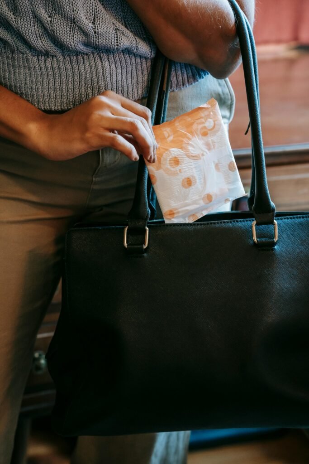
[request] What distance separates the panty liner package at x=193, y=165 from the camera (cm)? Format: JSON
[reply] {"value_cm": 61.4}
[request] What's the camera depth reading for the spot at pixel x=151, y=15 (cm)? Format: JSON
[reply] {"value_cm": 57.5}
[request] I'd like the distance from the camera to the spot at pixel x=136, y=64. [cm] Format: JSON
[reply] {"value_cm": 62.1}
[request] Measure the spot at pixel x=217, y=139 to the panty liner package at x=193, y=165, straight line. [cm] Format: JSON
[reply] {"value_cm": 3.5}
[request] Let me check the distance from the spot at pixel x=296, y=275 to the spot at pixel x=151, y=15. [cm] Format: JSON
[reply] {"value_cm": 28.1}
